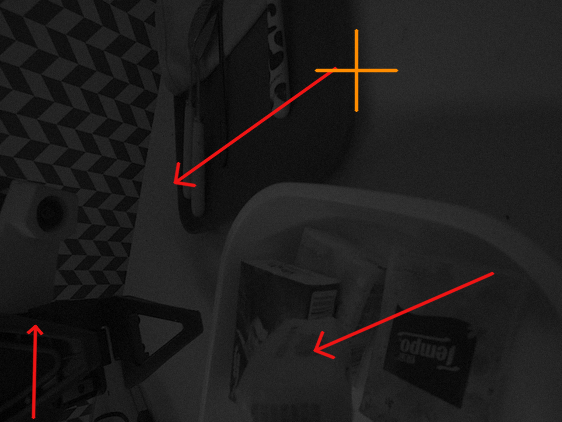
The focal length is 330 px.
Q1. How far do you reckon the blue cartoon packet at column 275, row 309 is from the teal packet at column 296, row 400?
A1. 89 millimeters.

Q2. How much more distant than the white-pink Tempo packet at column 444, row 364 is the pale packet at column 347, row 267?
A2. 35 millimeters.

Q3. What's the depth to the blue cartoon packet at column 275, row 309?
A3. 155 millimeters.

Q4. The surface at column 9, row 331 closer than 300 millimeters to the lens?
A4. Yes.

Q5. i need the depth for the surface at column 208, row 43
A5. 321 millimeters.

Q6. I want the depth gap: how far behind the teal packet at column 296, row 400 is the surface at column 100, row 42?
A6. 379 millimeters.

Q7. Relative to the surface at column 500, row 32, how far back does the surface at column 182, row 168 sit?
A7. 204 millimeters.

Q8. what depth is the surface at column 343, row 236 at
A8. 171 millimeters.

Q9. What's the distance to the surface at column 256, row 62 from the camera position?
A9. 271 millimeters.

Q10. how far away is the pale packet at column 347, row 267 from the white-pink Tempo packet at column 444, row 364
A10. 52 millimeters.

